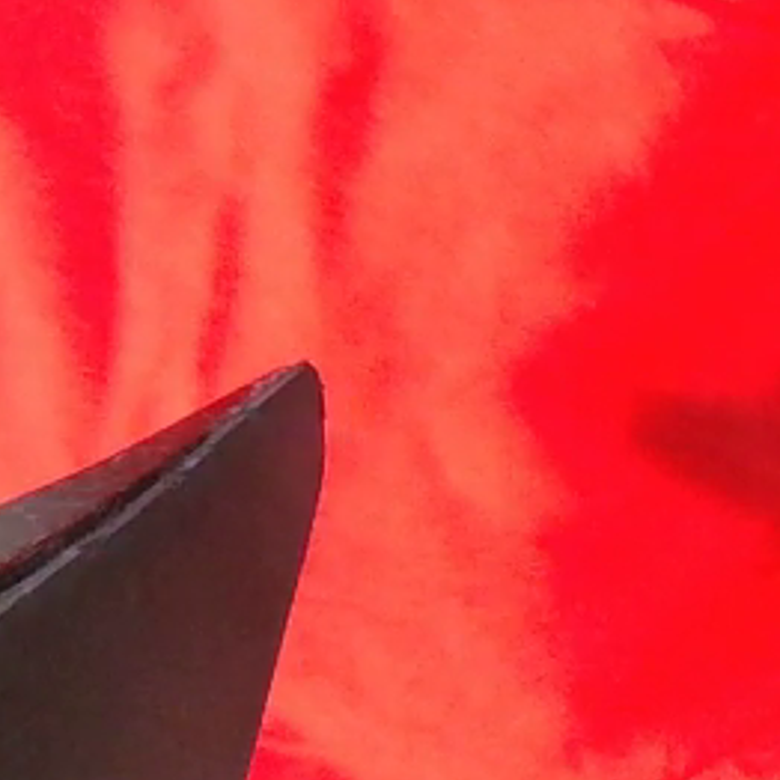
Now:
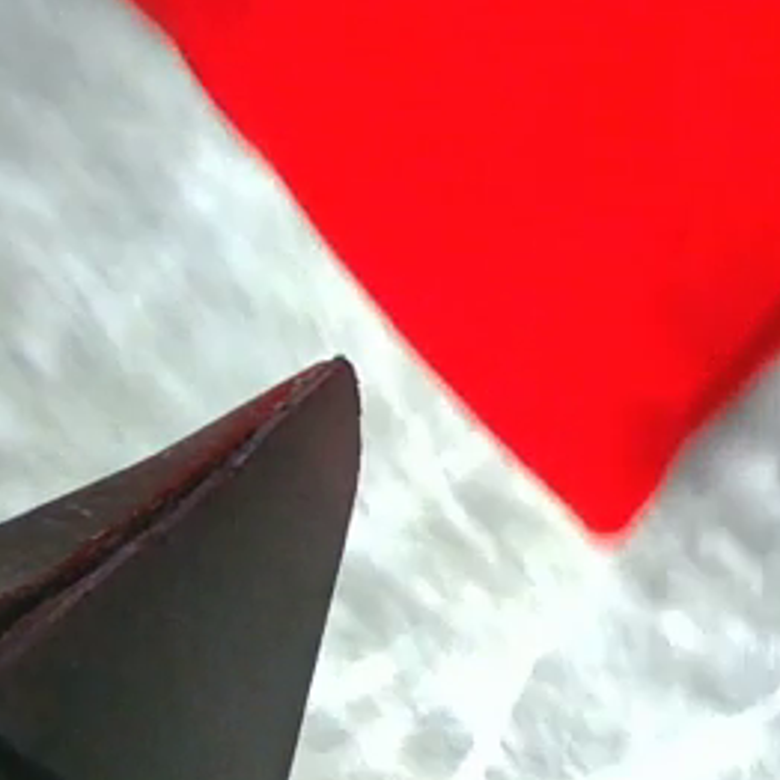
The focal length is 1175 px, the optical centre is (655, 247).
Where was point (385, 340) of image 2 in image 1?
out of view
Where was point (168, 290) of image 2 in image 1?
out of view
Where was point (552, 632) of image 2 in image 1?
out of view
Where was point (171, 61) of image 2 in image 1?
out of view
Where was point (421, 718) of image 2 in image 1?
out of view
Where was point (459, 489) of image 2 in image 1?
out of view
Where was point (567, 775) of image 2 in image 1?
out of view
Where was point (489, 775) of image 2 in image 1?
out of view
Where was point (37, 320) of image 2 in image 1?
out of view
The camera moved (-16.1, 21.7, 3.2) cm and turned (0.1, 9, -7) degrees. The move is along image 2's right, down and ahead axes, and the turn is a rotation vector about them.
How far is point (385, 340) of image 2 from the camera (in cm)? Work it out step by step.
Match in image 1: out of view, so can't triangulate
Depth ~ 24.2 cm
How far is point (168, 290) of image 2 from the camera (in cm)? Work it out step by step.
Match in image 1: out of view, so can't triangulate
Depth ~ 25.3 cm
